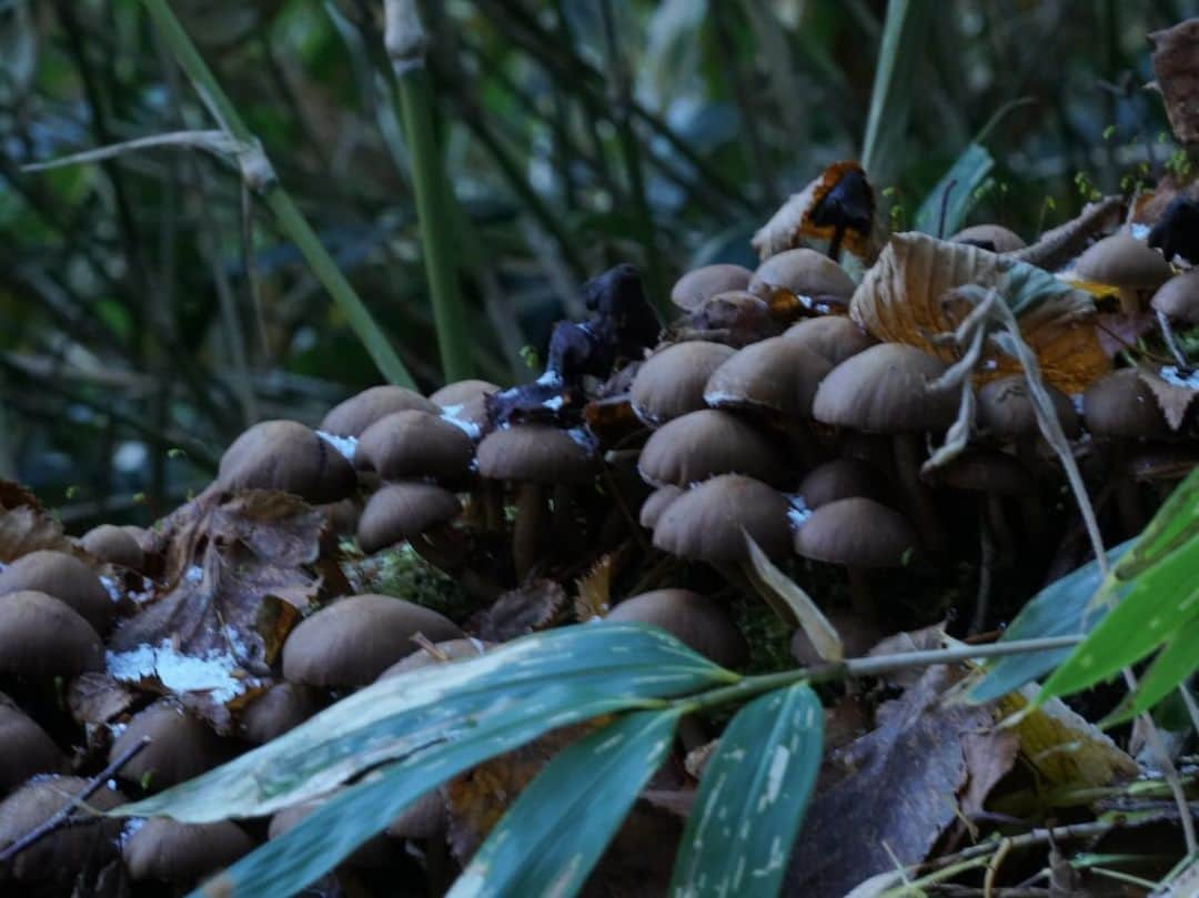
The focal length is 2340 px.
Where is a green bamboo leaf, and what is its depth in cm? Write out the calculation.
Location: (449, 715)
Edges: (118, 810), (693, 653)
Size in pixels = √((693 − 118)² + (810 − 653)²) = 596 px
Actual size ≈ 13.1 cm
Depth = focal length × actual size / size in pixels = 2340 × 13.1 / 596 = 51.4 cm
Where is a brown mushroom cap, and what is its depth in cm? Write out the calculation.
Location: (359, 639)
Edges: (283, 661), (445, 617)
Size in pixels = √((445 − 283)² + (661 − 617)²) = 168 px
Actual size ≈ 4.4 cm
Depth = focal length × actual size / size in pixels = 2340 × 4.4 / 168 = 61.3 cm
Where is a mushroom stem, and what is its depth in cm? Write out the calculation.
Location: (916, 493)
Edges: (899, 434), (934, 554)
Size in pixels = √((934 − 899)² + (554 − 434)²) = 125 px
Actual size ≈ 3.5 cm
Depth = focal length × actual size / size in pixels = 2340 × 3.5 / 125 = 65.5 cm
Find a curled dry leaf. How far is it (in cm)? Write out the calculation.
Location: (960, 264)
Edges: (867, 273), (1107, 357)
Size in pixels = √((1107 − 867)² + (357 − 273)²) = 254 px
Actual size ≈ 7.0 cm
Depth = focal length × actual size / size in pixels = 2340 × 7.0 / 254 = 64.5 cm
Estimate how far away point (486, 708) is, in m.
0.51
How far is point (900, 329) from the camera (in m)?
0.65
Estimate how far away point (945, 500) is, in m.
0.67
